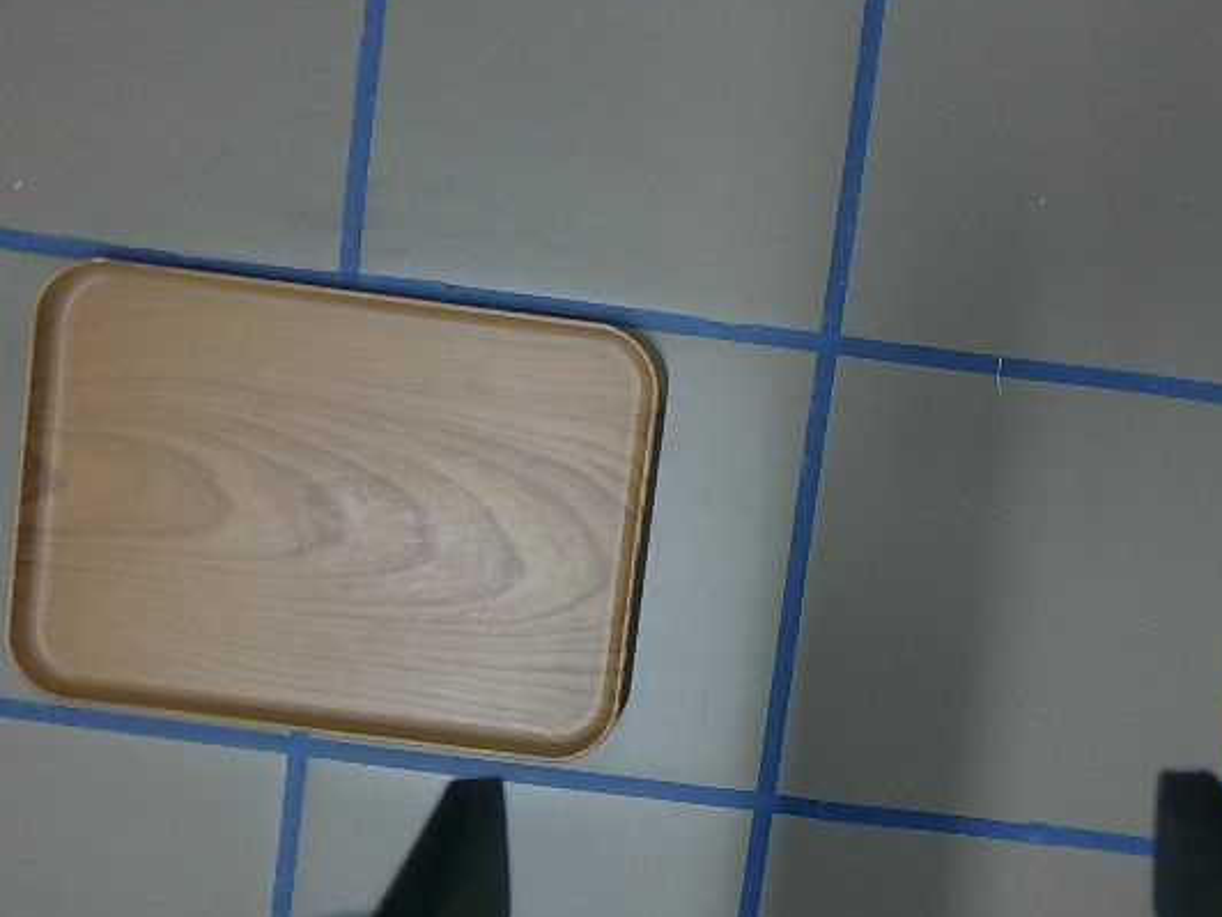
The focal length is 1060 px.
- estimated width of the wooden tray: 22.4 cm
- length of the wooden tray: 31.6 cm
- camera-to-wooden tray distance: 53.7 cm
